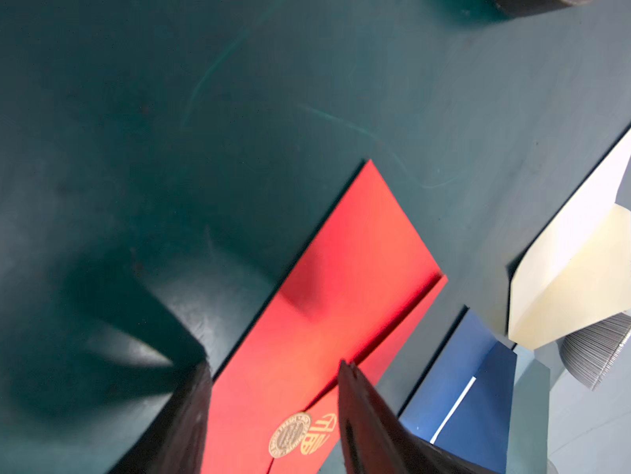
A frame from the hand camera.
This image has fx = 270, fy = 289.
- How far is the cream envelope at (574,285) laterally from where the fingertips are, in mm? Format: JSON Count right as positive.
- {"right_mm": 321}
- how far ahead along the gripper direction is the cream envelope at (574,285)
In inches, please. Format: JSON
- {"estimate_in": 6.5}
